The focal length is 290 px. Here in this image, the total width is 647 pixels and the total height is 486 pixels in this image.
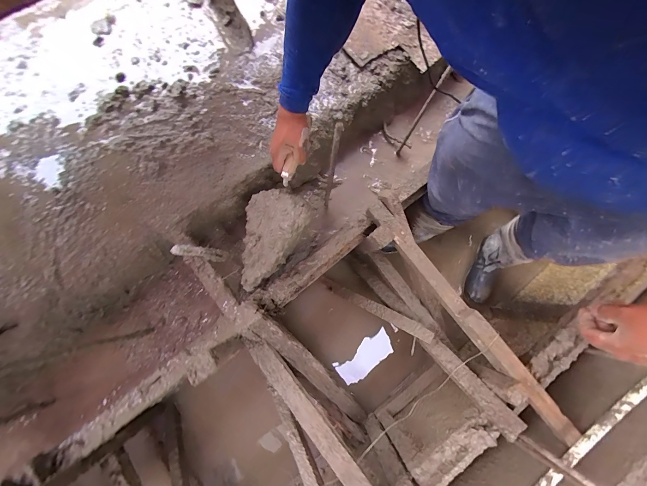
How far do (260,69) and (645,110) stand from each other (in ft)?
2.536

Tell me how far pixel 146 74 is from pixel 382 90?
0.608m

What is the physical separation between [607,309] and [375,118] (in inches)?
27.27

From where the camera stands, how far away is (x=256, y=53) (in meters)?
0.756

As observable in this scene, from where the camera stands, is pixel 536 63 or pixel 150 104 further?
pixel 150 104

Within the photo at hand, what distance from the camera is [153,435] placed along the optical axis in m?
1.012

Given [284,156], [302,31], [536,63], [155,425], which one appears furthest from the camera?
[155,425]

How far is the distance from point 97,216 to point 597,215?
1.006 metres

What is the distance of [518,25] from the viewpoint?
0.652ft

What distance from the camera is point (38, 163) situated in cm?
65.7

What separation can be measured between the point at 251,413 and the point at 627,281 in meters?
1.359

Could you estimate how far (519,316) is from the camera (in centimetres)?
99.2

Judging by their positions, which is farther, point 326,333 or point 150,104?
point 326,333

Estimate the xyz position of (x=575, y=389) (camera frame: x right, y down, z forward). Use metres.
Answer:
(0.656, 0.380, 0.758)

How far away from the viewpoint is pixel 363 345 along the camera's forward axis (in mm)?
1415

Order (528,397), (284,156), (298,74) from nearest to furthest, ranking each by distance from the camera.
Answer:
1. (298,74)
2. (284,156)
3. (528,397)

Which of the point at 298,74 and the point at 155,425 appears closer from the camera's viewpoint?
the point at 298,74

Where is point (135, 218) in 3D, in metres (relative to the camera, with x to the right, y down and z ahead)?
(-0.438, -0.056, 0.679)

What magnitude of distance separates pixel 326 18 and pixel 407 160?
20.93 inches

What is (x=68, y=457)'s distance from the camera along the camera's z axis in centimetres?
64.4

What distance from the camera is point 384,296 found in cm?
100.2

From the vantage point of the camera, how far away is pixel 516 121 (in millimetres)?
322

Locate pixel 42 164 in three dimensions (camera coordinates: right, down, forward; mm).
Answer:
(-634, -176, 657)
